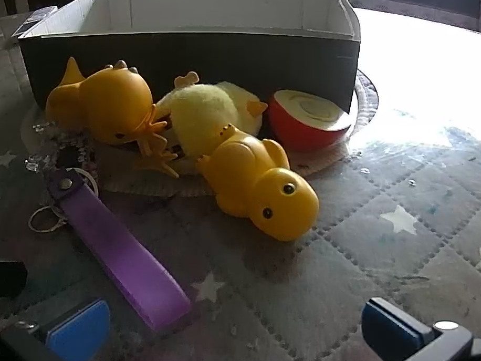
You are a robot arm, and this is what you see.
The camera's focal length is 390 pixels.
Not the length, the width: how wide is the red bowl-shaped toy at (303, 121)?
A. 3.6 centimetres
B. 5.3 centimetres
=> B
The red bowl-shaped toy at (303, 121) — depth?
A. 90.1 centimetres
B. 24.0 centimetres
C. 46.4 centimetres
=> B
Distance between the dark cardboard box at (265, 35) and the yellow plush at (198, 112) please
A. 5.7 centimetres
B. 8.4 centimetres
C. 12.6 centimetres
D. 18.8 centimetres
=> B
Work out whether the dark cardboard box at (265, 35) or the yellow plush at (198, 112) is the more distant one.
A. the dark cardboard box
B. the yellow plush
=> A
